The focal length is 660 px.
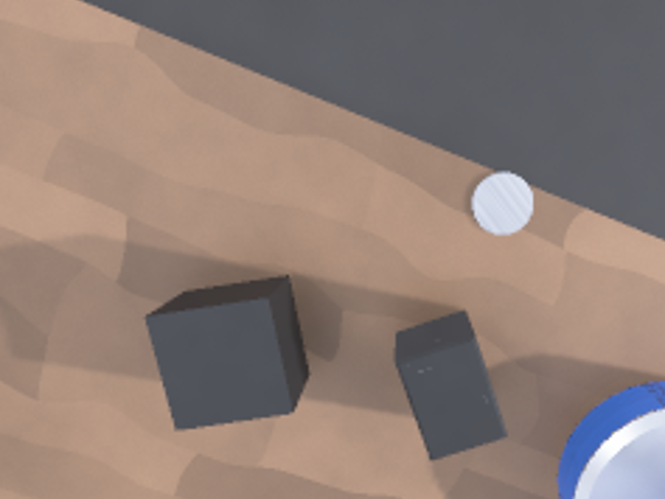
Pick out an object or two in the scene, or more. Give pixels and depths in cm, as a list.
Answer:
- block (447,385): 22.3 cm
- cube (231,351): 22.9 cm
- coin (503,203): 25.0 cm

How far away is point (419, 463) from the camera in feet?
0.890

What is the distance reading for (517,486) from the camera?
26.8 cm

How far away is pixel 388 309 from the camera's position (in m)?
0.263

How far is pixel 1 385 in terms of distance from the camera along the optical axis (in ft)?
0.938

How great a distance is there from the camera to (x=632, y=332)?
253mm

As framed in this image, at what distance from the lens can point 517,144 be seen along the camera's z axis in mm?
251

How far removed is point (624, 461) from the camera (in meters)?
0.225
